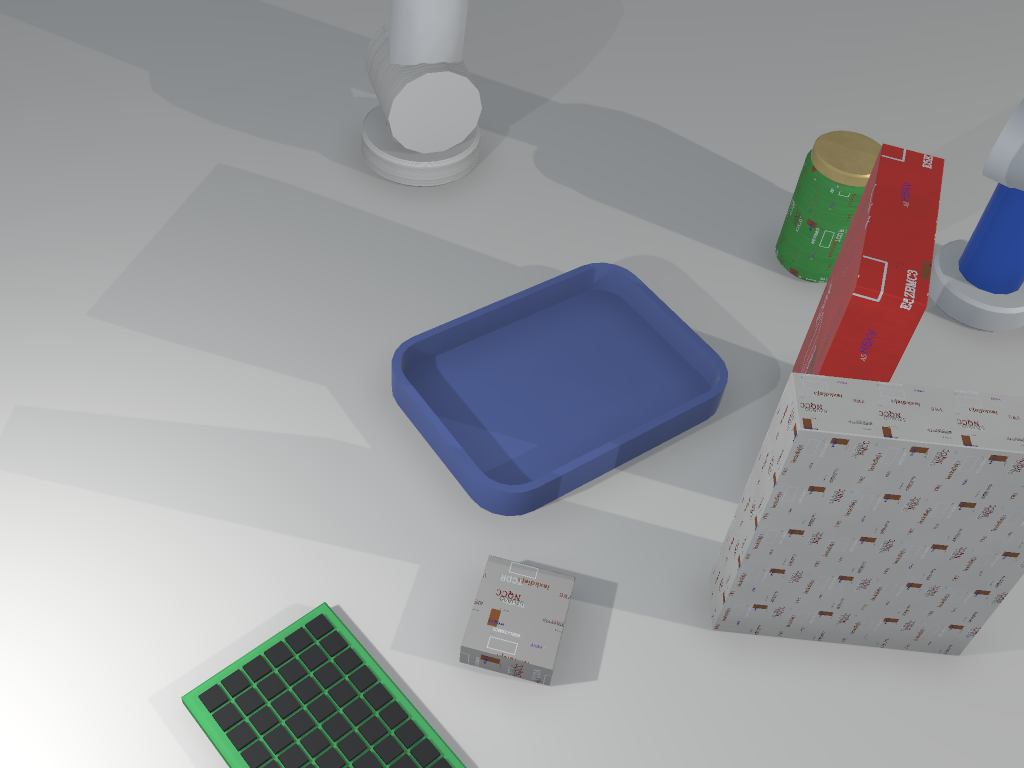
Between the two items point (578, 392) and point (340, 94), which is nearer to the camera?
point (578, 392)

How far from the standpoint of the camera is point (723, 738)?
2.809ft

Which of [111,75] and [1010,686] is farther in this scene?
[111,75]

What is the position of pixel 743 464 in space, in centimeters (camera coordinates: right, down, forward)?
(21.6, 7.5, 103.9)

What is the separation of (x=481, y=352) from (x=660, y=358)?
0.180 meters

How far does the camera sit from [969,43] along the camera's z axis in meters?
1.588

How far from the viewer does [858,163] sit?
3.675ft

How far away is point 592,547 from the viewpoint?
3.160 feet

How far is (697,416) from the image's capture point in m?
1.053

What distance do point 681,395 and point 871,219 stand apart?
0.293 metres

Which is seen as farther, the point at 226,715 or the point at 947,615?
the point at 947,615

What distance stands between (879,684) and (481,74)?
35.52 inches

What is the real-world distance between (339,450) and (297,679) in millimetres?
235

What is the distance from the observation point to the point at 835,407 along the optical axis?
73.8 centimetres

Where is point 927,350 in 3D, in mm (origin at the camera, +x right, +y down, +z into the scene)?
(434, -35, 1161)

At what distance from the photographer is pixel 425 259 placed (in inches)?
46.90

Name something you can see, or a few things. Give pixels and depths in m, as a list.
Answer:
- tray [555, 386]: 1.080 m
- jar [825, 203]: 1.137 m

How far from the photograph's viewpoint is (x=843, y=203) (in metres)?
1.129
